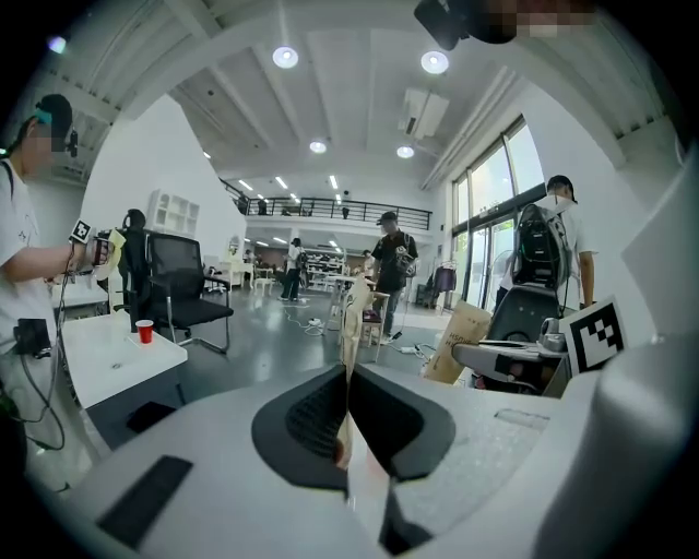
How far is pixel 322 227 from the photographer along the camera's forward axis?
5.848 m

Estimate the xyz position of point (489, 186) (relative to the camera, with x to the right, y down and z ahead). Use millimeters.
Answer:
(3448, -2310, 2945)

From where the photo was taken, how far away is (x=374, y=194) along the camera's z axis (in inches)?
235.83

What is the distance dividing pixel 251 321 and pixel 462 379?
8.546 feet

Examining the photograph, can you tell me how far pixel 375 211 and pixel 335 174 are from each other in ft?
7.093

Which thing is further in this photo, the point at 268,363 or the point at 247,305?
the point at 247,305

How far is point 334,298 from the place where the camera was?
1980 mm

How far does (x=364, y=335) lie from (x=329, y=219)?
4860mm

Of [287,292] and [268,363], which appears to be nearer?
[268,363]

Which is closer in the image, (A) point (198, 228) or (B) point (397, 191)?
(A) point (198, 228)

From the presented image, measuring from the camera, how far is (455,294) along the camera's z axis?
166.19 inches

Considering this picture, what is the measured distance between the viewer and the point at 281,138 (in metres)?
5.024

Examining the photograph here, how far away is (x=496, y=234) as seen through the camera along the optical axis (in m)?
2.850

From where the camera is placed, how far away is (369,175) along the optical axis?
574.5 cm

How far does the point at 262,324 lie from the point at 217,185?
3.619 metres

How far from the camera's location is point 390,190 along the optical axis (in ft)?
19.256

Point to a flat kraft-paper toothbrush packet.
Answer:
(352,317)

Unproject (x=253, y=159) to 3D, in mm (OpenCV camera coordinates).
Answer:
(-4040, -5261, 5653)
